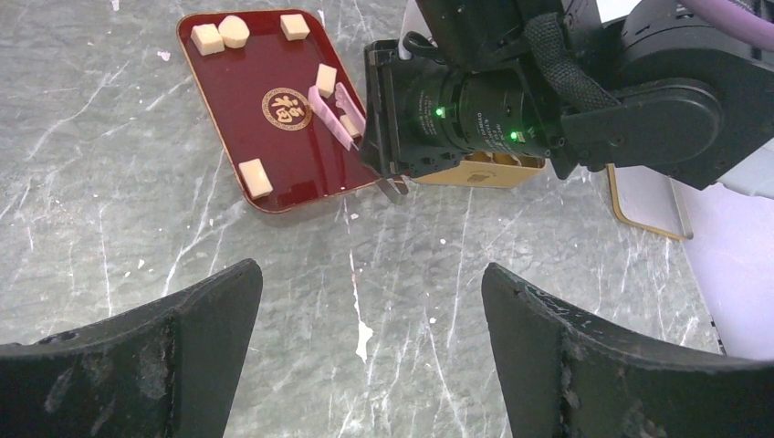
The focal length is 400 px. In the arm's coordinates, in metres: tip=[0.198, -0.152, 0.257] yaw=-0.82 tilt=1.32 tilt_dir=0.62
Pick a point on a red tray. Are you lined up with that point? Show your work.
Red tray: pixel (262, 72)
Going straight down, the gripper lands at: (255, 335)
Error right in the picture ≈ -0.033 m
Error up in the picture ≈ 0.286 m
Picture right, in the arm's axes = (cos(yaw), sin(yaw)) = (cos(-0.82), sin(-0.82)) = (0.682, -0.731)
Picture up, in the arm's axes = (-sin(yaw), cos(yaw)) = (0.731, 0.682)
Move = error right * picture right + error up * picture up = -0.033 * (0.682, -0.731) + 0.286 * (0.731, 0.682) = (0.187, 0.219) m
Goal = tip + move = (0.198, -0.152) + (0.187, 0.219) = (0.385, 0.067) m
Length of the move = sqrt(0.187^2 + 0.219^2) = 0.288 m
Lined up (within 0.02 m)? 0.288 >= 0.02, so no
